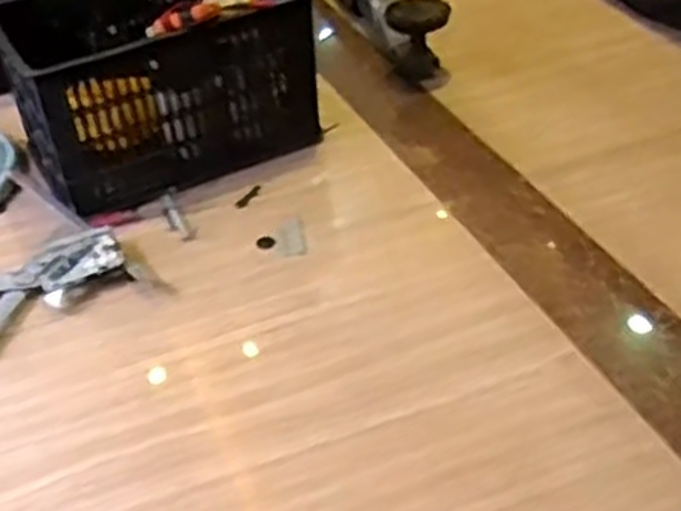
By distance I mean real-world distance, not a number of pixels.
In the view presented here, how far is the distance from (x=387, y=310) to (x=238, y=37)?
0.521 metres

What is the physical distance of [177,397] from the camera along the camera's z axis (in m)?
1.180

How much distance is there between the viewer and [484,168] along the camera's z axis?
1.595 meters

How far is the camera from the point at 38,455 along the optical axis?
116.8 centimetres

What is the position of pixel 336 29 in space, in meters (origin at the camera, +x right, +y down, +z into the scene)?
(-0.009, -0.522, 2.186)

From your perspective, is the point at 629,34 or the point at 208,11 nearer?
the point at 208,11

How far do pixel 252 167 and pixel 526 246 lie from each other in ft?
1.719

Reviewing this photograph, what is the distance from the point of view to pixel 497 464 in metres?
1.166

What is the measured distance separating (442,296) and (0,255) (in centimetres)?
69.8

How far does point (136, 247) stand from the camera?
1.492 meters

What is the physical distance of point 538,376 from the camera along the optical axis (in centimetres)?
125.8

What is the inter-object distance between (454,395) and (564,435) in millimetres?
144

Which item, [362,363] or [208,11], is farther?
[208,11]

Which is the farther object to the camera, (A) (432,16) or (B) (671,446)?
(A) (432,16)

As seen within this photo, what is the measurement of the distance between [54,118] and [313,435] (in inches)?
26.80

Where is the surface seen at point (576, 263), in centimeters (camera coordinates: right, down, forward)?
(34.2, 1.1, 140.0)

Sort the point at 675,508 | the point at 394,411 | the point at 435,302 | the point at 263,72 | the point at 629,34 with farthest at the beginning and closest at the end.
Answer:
the point at 629,34
the point at 263,72
the point at 435,302
the point at 394,411
the point at 675,508

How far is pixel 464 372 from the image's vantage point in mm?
1299

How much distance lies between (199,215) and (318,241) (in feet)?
0.690

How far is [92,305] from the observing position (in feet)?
4.578

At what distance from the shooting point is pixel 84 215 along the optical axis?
156.6 cm

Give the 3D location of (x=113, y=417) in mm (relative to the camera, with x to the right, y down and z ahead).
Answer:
(-285, 203, 1184)

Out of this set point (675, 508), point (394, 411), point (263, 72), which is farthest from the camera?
point (263, 72)
